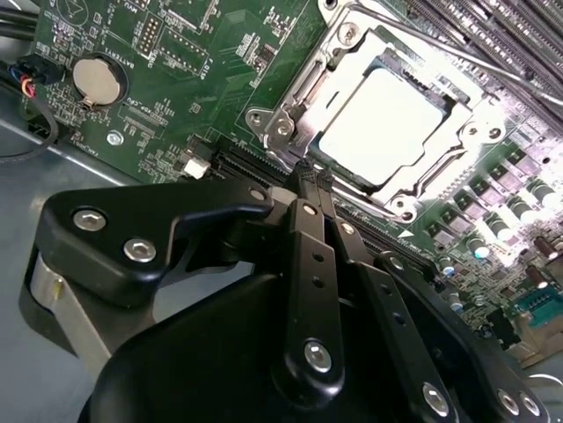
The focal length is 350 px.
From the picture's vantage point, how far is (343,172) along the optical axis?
0.168m

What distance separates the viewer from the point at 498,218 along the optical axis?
18.2 cm

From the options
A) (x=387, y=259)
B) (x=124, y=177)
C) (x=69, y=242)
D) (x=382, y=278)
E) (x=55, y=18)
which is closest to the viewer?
(x=69, y=242)

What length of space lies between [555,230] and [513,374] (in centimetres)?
13.8

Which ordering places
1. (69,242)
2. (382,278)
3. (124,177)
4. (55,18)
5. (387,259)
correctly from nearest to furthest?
(69,242) → (382,278) → (387,259) → (55,18) → (124,177)

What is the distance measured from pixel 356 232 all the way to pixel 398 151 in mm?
53

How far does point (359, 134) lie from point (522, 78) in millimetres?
69

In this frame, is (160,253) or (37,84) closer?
(160,253)

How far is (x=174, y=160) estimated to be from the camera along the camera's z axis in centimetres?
17.4

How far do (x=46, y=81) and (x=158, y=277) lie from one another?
12.3 centimetres

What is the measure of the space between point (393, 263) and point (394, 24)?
0.298 feet

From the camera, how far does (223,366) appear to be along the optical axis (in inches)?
2.43

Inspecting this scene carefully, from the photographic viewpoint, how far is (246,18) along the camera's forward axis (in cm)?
13.8

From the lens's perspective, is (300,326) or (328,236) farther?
(328,236)

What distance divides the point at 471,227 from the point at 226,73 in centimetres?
14.8

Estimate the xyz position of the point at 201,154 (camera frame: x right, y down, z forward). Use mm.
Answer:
(-34, -24, 152)

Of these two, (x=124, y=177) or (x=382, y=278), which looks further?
(x=124, y=177)

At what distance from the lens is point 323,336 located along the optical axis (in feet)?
0.222

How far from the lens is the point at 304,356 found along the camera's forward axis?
0.203 ft

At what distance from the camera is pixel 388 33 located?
13.5 centimetres

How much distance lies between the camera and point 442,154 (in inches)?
6.28

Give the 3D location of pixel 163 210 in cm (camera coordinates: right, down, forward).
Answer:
(-2.9, 0.0, 8.6)

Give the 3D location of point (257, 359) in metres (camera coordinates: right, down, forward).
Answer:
(-0.004, 0.028, 0.066)
